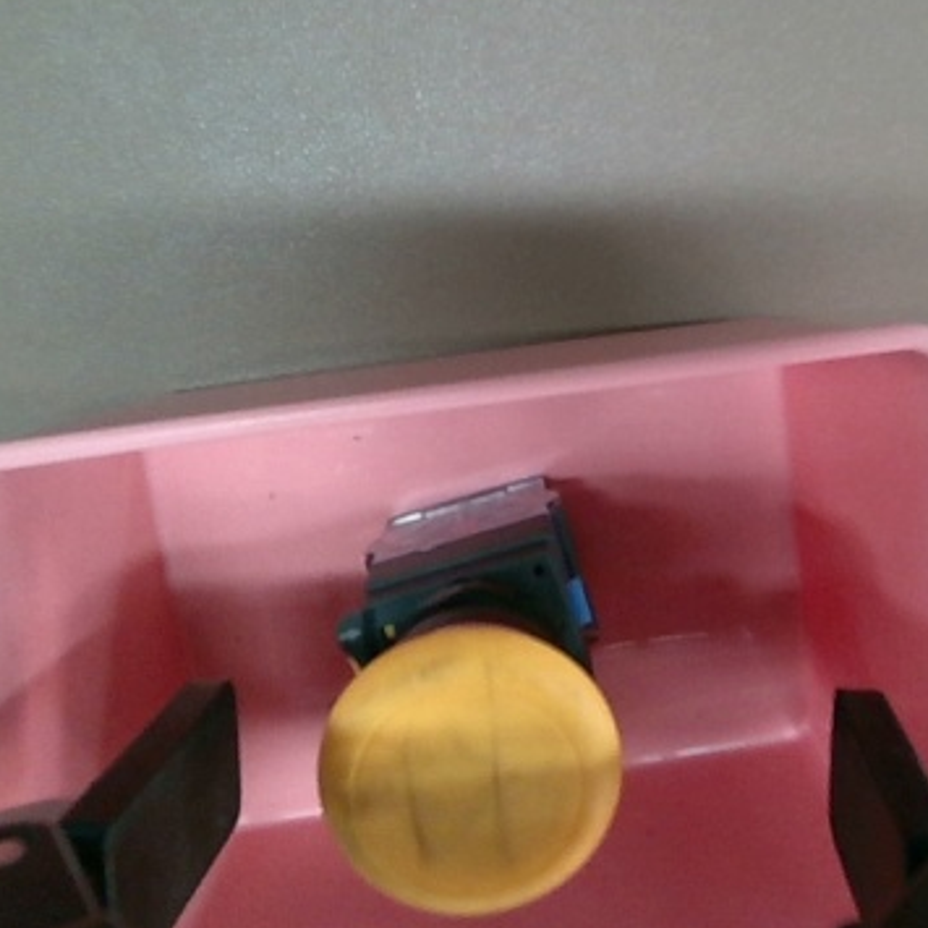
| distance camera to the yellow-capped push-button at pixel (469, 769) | 12 centimeters. |
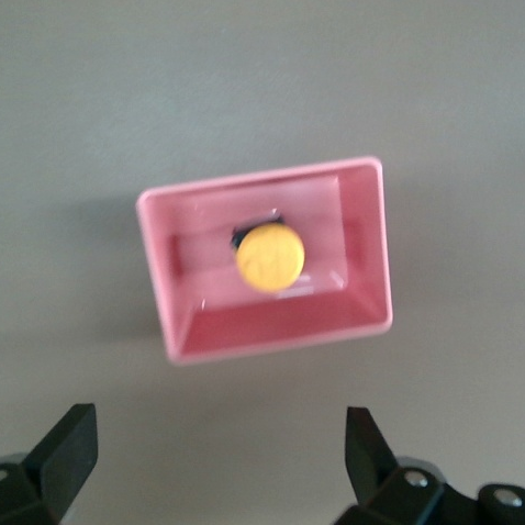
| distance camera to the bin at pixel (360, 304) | 31 centimeters. |
